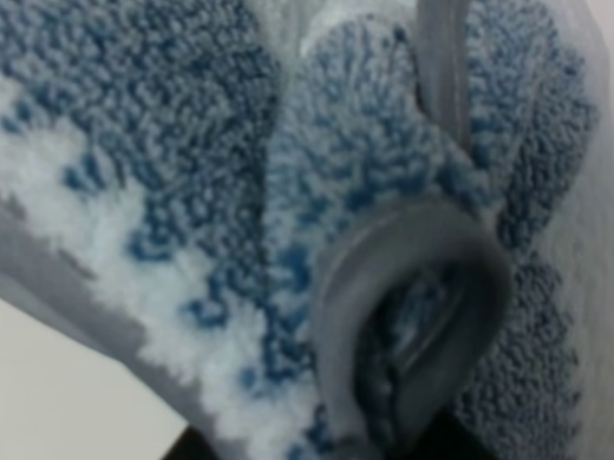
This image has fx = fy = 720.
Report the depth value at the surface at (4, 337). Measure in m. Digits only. 0.219
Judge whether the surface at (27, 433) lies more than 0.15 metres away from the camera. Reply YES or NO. YES.
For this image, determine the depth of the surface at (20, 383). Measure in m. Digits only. 0.221
